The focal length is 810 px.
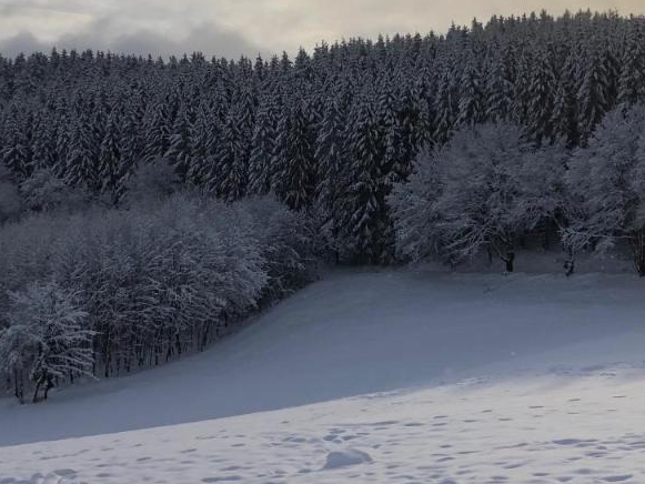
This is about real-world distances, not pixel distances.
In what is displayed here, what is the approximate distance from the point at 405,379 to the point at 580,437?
25106mm

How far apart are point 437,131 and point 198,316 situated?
96.6ft

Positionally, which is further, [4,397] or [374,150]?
[374,150]

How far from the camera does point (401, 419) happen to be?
63.7 feet

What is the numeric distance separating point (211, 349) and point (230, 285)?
190 inches

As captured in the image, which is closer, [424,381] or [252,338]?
[424,381]

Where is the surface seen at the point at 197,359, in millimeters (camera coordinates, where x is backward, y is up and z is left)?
(-58359, -8061, 8703)

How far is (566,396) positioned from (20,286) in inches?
1796

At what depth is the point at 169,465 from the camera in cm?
1599

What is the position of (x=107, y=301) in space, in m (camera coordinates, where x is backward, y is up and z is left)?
(-58.24, -4.02, 15.00)

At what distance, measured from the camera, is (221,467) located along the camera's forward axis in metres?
15.2

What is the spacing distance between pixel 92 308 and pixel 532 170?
3440 centimetres

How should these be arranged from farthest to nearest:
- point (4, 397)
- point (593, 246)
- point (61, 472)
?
point (593, 246)
point (4, 397)
point (61, 472)

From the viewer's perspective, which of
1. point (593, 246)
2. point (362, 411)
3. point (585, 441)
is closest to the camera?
point (585, 441)

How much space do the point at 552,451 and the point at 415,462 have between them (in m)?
2.23

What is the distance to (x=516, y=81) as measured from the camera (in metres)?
74.8

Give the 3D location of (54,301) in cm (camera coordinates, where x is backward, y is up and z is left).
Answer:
(-5234, -359, 1671)

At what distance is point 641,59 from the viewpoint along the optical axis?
6851 cm

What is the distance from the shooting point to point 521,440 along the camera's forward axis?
1467 cm

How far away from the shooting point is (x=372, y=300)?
61993 millimetres

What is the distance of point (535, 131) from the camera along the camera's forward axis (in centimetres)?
7061

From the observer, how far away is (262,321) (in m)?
65.0

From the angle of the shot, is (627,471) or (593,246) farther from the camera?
(593,246)
